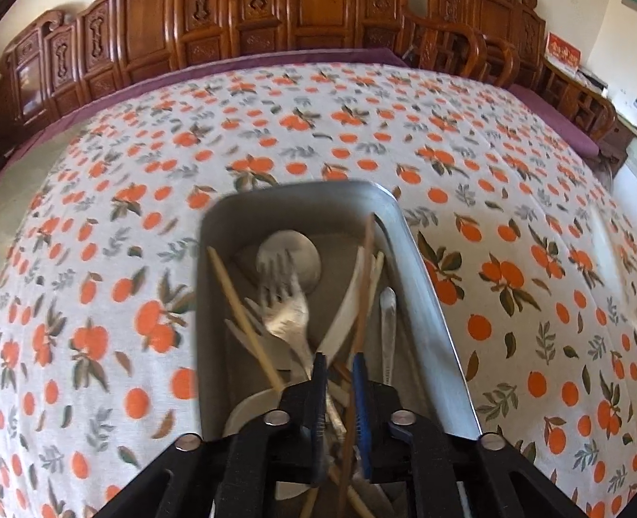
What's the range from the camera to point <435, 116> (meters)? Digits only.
0.372
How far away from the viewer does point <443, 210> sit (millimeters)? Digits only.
250
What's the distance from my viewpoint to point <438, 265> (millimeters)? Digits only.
214
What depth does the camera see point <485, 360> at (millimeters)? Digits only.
168
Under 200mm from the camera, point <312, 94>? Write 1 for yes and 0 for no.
0
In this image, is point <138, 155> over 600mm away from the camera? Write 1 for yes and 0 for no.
0
